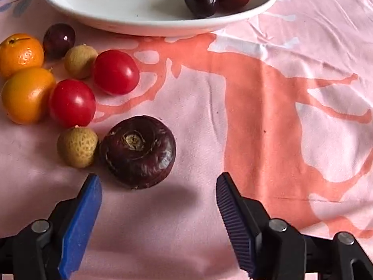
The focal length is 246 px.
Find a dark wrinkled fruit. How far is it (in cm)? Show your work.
Position in the image: (139, 151)
Endpoints: (115, 124), (165, 178)
Size in pixels = √((165 - 115)² + (178 - 124)²) = 74 px
Real size ≈ 4.0 cm
Depth = focal length × real size / size in pixels = 246 × 4.0 / 74 = 13.3 cm
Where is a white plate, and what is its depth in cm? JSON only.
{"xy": [124, 12], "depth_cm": 20.8}
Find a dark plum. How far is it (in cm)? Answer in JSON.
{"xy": [59, 40], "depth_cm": 17.0}
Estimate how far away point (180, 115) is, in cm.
15.7
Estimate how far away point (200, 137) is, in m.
0.149
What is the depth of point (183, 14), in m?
0.205
